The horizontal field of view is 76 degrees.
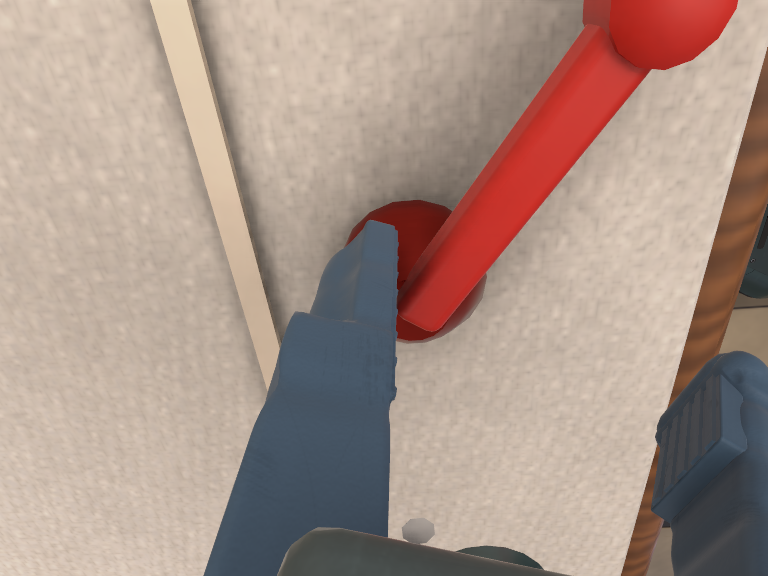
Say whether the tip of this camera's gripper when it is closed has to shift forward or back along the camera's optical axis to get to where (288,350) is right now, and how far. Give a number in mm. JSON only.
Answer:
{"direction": "back", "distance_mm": 67}

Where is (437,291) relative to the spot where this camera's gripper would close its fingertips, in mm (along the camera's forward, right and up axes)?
(-8, 15, -5)

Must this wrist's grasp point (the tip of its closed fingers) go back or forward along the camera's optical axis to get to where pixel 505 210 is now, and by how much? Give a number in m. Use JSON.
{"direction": "back", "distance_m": 0.022}

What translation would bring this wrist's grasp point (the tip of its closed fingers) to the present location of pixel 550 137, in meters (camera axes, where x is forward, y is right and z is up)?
(-0.032, 0.039, 0.032)

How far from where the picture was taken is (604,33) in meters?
0.108

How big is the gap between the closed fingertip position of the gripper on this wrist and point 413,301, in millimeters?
13

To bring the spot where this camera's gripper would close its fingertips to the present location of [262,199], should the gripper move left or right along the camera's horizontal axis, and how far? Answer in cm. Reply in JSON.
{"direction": "left", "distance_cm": 4.3}

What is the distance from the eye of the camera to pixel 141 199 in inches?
6.83

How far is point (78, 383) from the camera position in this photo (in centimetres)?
22.1

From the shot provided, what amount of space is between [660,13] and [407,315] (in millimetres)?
93

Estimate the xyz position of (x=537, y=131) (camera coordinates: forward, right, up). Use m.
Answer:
(0.119, 0.037, 0.038)

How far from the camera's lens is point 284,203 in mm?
173

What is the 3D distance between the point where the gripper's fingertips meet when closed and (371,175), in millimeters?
37

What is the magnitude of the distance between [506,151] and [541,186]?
13 mm

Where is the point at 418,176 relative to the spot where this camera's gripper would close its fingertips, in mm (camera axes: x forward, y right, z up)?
(15, 11, 33)

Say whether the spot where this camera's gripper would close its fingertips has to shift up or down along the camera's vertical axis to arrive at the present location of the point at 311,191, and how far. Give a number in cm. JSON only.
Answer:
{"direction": "up", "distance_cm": 2.9}

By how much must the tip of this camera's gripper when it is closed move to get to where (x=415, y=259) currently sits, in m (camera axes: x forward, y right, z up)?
(0.003, 0.009, 0.004)

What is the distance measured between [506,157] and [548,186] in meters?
0.013

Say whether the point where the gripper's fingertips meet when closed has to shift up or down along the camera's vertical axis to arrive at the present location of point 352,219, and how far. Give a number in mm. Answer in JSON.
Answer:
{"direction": "up", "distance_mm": 20}

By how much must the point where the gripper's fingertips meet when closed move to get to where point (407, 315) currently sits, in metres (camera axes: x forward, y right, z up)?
(-0.003, 0.007, -0.013)
